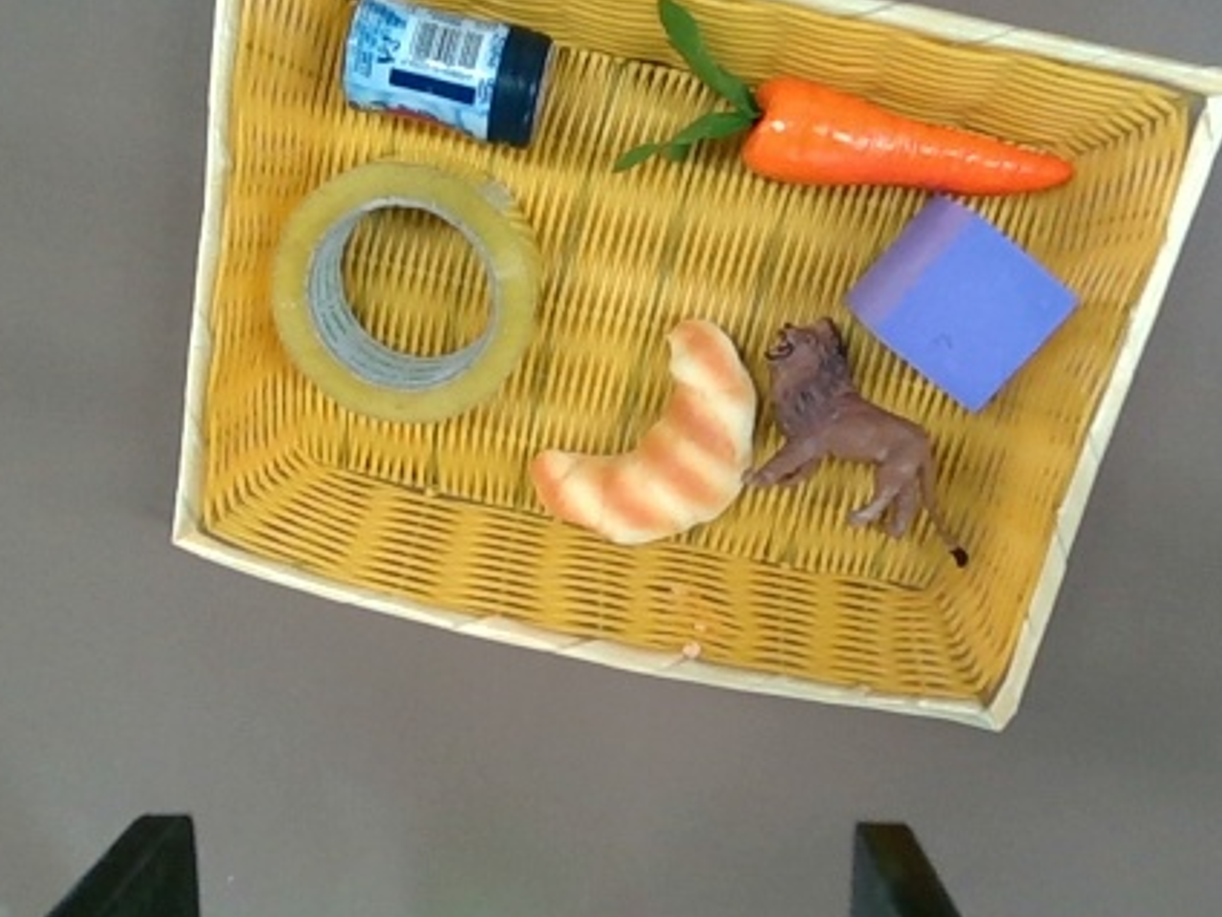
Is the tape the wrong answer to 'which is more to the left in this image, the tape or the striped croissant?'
no

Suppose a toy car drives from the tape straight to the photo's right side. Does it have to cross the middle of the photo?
yes

